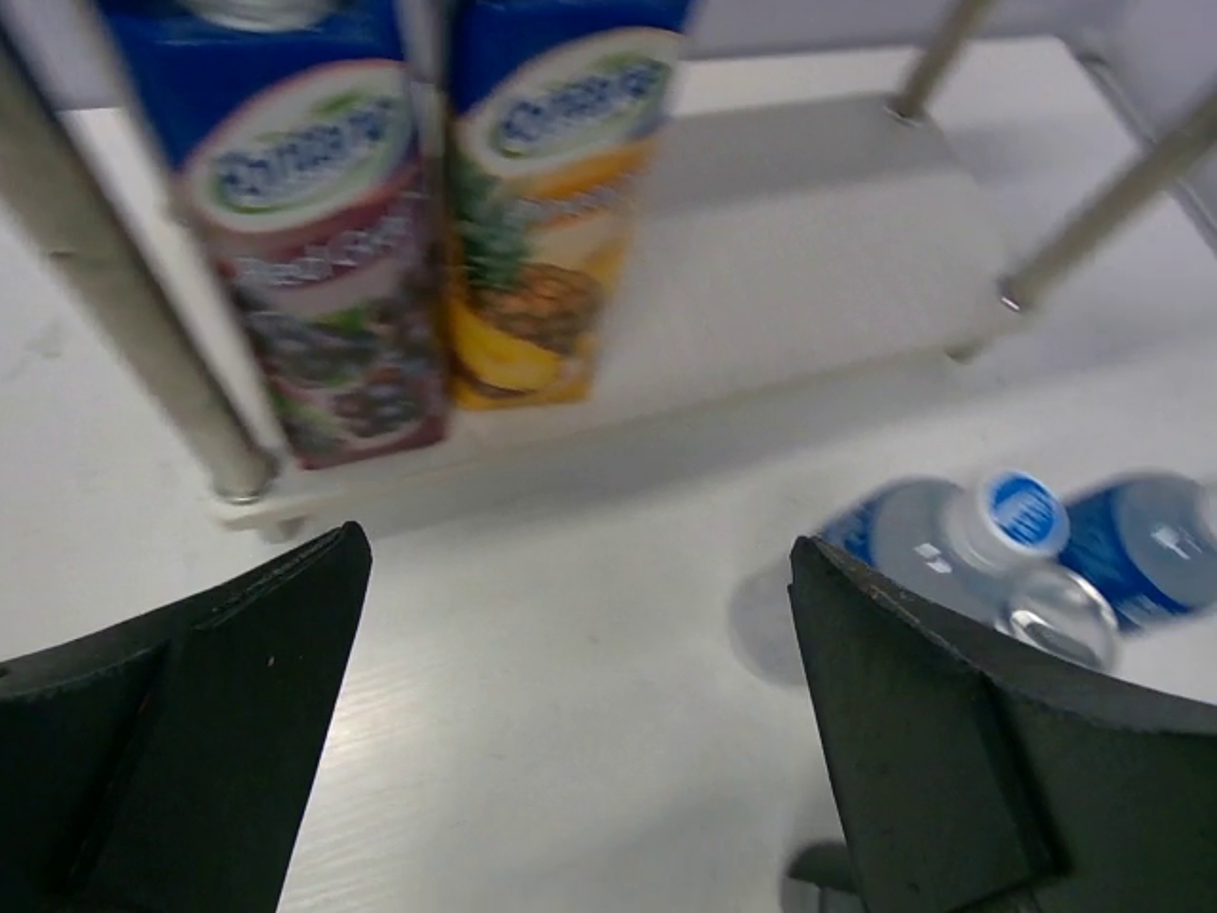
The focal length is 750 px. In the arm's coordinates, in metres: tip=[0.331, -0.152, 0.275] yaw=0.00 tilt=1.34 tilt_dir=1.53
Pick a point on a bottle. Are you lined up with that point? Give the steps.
Bottle: pixel (1143, 543)
Where the gripper would land if it went straight down: (502, 715)
Gap right in the picture ≈ 0.236 m
Gap up in the picture ≈ 0.052 m
Picture right, in the arm's axes = (cos(yaw), sin(yaw)) = (cos(0.00), sin(0.00)) = (1.000, 0.000)
Picture up, in the arm's axes = (-sin(yaw), cos(yaw)) = (0.000, 1.000)
Move = gap right × picture right + gap up × picture up = 0.236 × (1.000, 0.000) + 0.052 × (0.000, 1.000) = (0.236, 0.052) m
New position = tip + move = (0.331, -0.152) + (0.236, 0.052) = (0.567, -0.100) m
Length of the move = √(0.236² + 0.052²) = 0.242 m
Lined up (within 0.02 m)? 0.242 ≥ 0.02, so no
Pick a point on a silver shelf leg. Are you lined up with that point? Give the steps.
Silver shelf leg: pixel (48, 185)
Where the gripper would land if it went straight down: (502, 715)
Gap right in the picture ≈ -0.122 m
Gap up in the picture ≈ 0.076 m
Picture right, in the arm's axes = (cos(yaw), sin(yaw)) = (cos(0.00), sin(0.00)) = (1.000, 0.000)
Picture up, in the arm's axes = (-sin(yaw), cos(yaw)) = (0.000, 1.000)
Move = gap right × picture right + gap up × picture up = -0.122 × (1.000, 0.000) + 0.076 × (0.000, 1.000) = (-0.122, 0.076) m
New position = tip + move = (0.331, -0.152) + (-0.122, 0.076) = (0.209, -0.076) m
Length of the move = √((-0.122)² + 0.076²) = 0.144 m
Lined up (within 0.02 m)? 0.144 ≥ 0.02, so no
